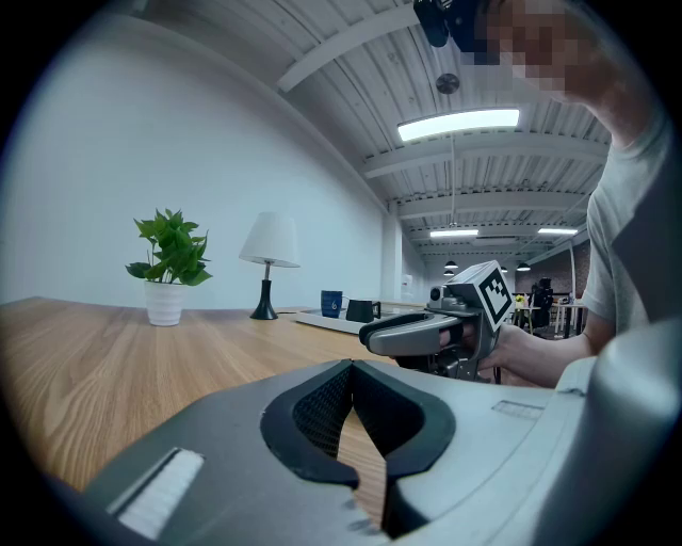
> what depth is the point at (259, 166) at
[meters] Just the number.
1.04
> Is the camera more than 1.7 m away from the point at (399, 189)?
Yes
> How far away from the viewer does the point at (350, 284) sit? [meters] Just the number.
2.11
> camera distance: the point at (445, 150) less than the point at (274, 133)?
No
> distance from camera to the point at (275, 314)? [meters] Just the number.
0.53
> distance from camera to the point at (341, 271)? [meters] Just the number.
1.96
